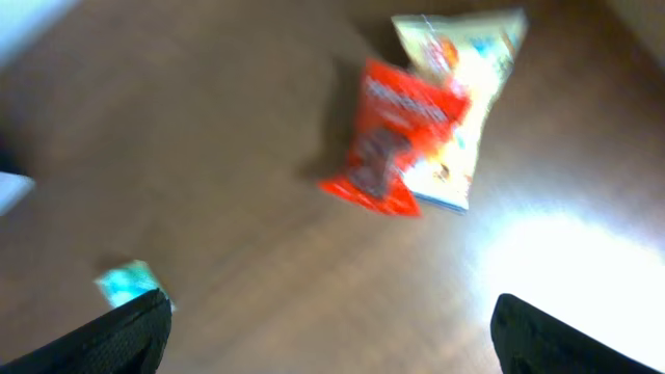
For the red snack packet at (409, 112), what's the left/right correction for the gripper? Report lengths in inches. About 3.1 in right, I think.
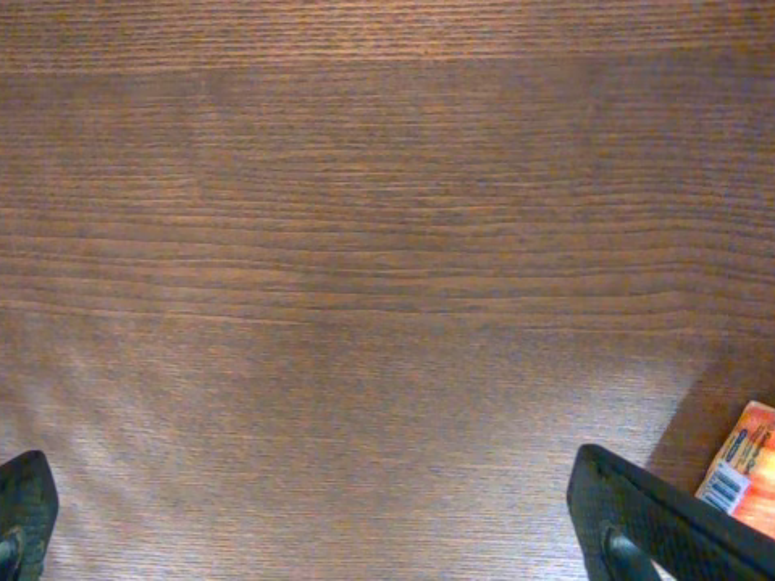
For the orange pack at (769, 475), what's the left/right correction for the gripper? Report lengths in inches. About 6.5 in right, I think.
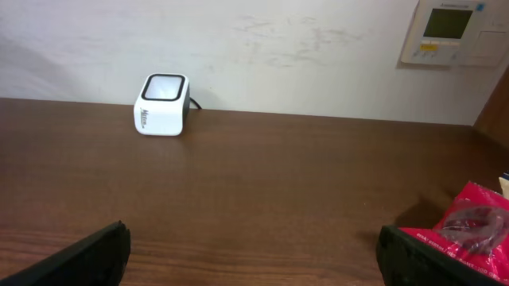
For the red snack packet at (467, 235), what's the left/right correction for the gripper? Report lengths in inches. About 7.8 in right, I think.
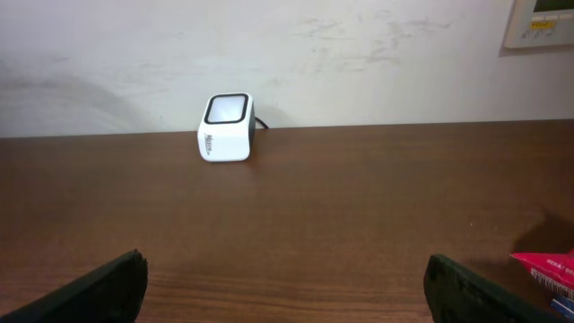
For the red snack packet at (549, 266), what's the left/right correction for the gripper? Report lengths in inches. About 8.1 in right, I think.
